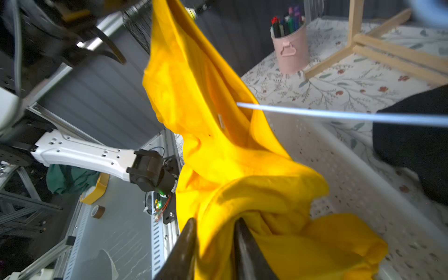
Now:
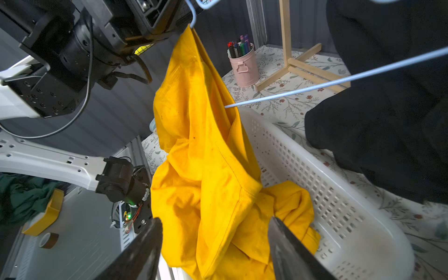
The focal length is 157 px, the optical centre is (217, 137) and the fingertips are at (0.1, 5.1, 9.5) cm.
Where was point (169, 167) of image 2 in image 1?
[192, 168]
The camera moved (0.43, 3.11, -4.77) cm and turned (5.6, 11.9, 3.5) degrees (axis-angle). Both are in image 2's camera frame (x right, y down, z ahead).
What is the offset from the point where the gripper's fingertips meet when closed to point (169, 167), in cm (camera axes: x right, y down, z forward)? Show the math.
In image 1: (192, 168)
Lens distortion: small
With the camera's turn undone = (192, 168) rotated by (-5.6, -11.9, -3.5) degrees = (158, 189)
Disparity in y = 189 − 167 = 22 px
Pixels from centre = 189 − 137 = 52 px
Depth = (focal length × move down − pixels from centre × move ahead) / disparity = (157 × 3.11 − 52 × (-4.77)) / 22 = (488.27 − (-248.04)) / 22 = 736.31 / 22 = 33.5 cm
Right of the camera ≈ -10.1 cm
Down from the camera ≈ 6.0 cm
Offset = (right, down, depth) − fingertips = (-10.1, 6.0, 33.5) − (0.1, 5.1, 9.5) = (-10.2, 0.9, 24.0) cm
Between the fingers? no
